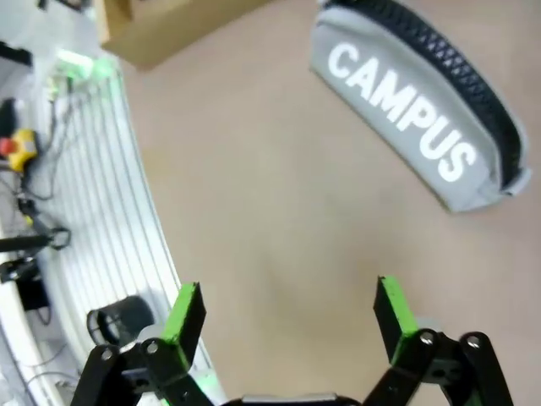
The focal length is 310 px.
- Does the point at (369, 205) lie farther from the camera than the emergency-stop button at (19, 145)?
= no
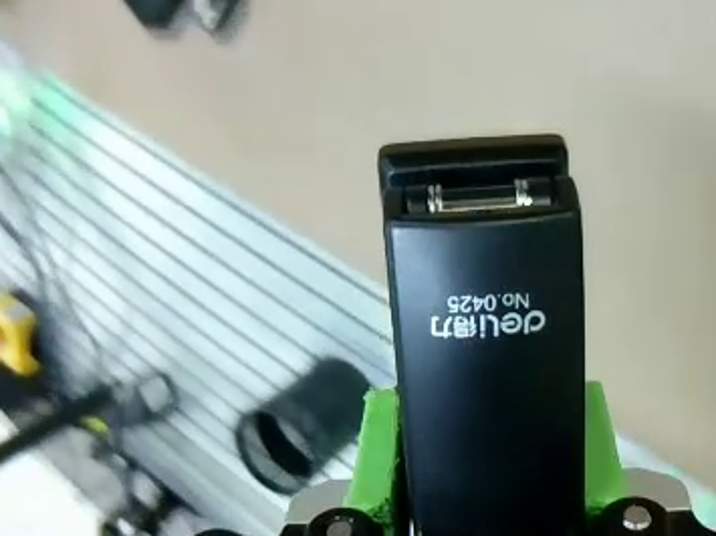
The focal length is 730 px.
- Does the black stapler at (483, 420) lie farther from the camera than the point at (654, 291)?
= no
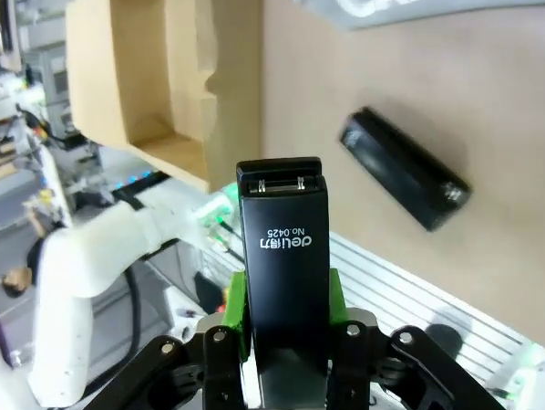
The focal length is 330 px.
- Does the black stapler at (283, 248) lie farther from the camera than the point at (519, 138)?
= no
